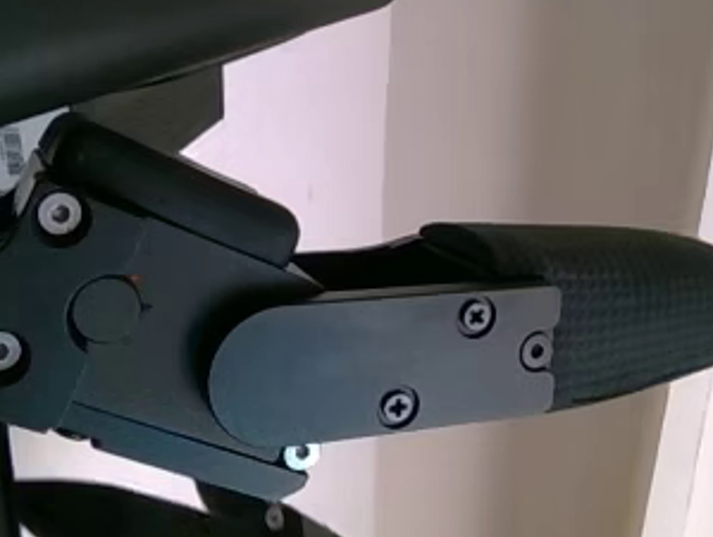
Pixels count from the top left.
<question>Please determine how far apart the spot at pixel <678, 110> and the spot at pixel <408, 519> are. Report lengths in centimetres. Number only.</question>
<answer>29.5</answer>
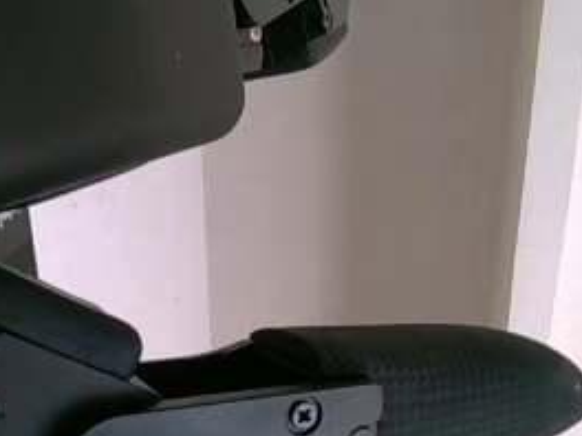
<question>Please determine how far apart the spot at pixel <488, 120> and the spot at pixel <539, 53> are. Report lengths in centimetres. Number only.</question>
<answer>6.2</answer>
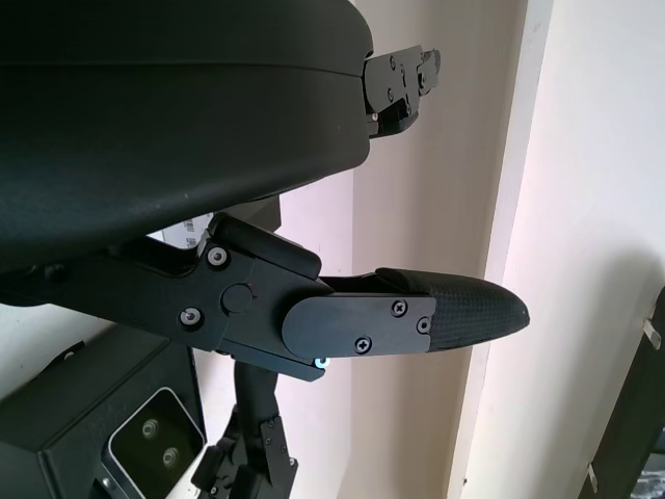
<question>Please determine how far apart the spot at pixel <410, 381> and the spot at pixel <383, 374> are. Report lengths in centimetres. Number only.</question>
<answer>3.7</answer>
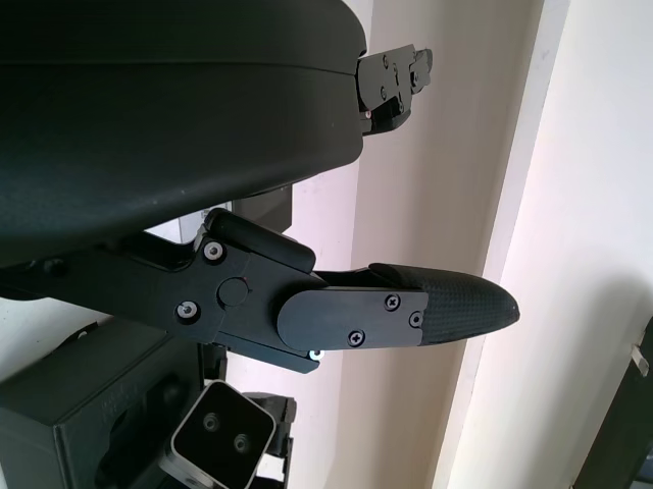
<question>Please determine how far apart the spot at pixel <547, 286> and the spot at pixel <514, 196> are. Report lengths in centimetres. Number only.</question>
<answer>13.4</answer>
